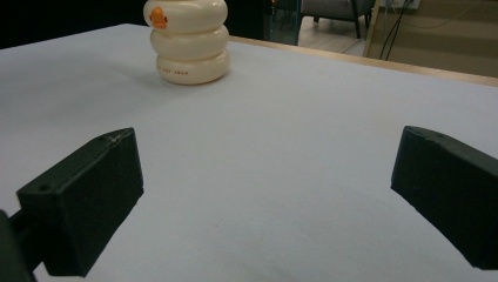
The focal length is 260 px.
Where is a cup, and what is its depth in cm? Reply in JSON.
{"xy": [189, 40], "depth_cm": 30.4}
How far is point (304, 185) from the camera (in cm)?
19.2
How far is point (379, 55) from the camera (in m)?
1.419
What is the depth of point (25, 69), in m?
0.401
